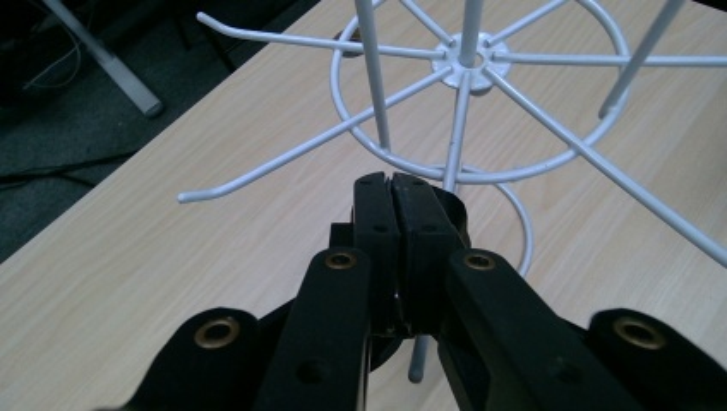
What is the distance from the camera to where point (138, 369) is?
0.307 metres

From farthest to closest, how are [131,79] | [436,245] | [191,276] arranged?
1. [131,79]
2. [191,276]
3. [436,245]

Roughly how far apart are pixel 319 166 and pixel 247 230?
0.300 feet

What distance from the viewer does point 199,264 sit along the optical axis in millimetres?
340

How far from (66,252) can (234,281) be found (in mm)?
185

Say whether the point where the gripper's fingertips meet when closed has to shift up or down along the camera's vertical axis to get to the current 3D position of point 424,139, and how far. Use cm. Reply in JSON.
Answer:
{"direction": "up", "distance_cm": 6.7}

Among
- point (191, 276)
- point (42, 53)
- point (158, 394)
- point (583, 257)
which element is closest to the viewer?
point (158, 394)

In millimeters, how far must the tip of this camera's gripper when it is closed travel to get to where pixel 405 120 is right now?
282

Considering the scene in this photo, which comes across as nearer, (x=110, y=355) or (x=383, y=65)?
(x=110, y=355)

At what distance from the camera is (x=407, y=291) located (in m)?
0.087

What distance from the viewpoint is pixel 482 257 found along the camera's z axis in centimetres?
7.7

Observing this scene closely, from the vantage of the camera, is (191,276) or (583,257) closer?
(583,257)

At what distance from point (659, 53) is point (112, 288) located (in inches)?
22.74

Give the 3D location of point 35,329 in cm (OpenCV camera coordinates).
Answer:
(-29.8, 11.2, 33.5)

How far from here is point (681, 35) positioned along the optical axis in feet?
1.236

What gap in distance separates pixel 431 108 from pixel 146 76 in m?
1.425

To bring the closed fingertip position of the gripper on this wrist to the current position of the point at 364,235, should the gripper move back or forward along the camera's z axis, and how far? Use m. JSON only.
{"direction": "back", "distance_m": 0.026}

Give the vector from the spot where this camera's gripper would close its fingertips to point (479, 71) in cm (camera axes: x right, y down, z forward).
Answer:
(3.1, -5.0, 2.0)

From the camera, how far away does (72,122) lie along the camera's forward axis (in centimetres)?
138.0

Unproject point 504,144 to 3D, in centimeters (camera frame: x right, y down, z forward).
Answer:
(13.3, -5.8, 35.0)

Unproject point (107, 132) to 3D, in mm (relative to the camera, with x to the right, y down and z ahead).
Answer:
(-929, -265, 1337)

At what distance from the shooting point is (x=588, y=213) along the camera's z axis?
312 mm

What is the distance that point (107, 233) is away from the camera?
36.9cm

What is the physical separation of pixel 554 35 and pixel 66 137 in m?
1.610

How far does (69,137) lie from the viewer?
53.09 inches

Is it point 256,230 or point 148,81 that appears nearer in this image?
point 256,230

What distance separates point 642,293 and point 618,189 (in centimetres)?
9.0
